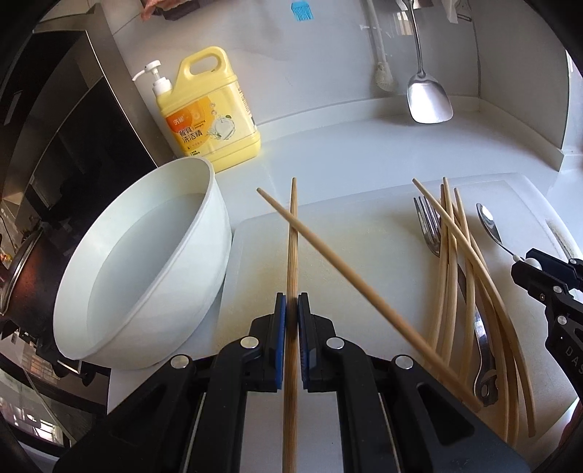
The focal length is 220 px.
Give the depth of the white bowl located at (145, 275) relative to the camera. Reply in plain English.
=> The white bowl located at (145, 275) lies at roughly 22cm from the camera.
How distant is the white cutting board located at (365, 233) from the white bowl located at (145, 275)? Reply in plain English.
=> In the real scene, the white bowl located at (145, 275) and the white cutting board located at (365, 233) are separated by 24cm, point to point.
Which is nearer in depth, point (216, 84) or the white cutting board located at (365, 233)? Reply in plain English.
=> Checking point (216, 84) against the white cutting board located at (365, 233), the one with less depth is the white cutting board located at (365, 233).
